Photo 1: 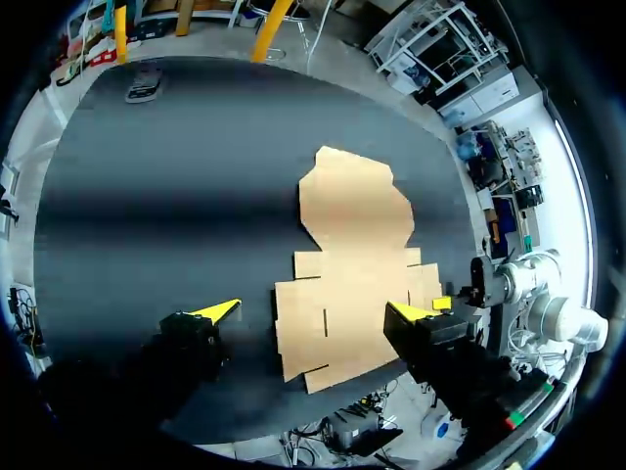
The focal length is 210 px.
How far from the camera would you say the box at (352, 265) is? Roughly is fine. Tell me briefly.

Looks like 32 cm.

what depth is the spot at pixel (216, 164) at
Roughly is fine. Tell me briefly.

I'd estimate 25 cm.

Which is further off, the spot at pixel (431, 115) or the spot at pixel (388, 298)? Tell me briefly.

The spot at pixel (431, 115) is further away.

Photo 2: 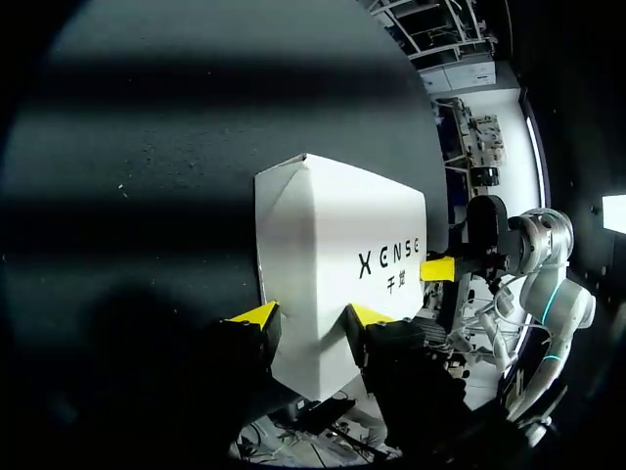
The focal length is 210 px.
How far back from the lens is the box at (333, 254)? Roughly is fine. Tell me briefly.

The camera is 10 cm from the box at (333, 254).

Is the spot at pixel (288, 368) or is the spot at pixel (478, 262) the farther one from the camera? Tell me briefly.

The spot at pixel (478, 262).

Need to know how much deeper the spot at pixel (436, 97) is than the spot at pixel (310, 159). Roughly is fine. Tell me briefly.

My estimate is 308 cm.

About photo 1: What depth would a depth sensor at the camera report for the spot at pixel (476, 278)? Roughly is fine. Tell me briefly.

33 cm.

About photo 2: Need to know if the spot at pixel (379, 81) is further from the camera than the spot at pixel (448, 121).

nope

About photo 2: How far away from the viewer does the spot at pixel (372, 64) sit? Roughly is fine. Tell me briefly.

Looks like 24 cm.

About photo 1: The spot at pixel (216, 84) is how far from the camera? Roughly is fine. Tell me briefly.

Its depth is about 27 cm.

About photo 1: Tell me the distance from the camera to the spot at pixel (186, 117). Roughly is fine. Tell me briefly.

Roughly 24 cm.

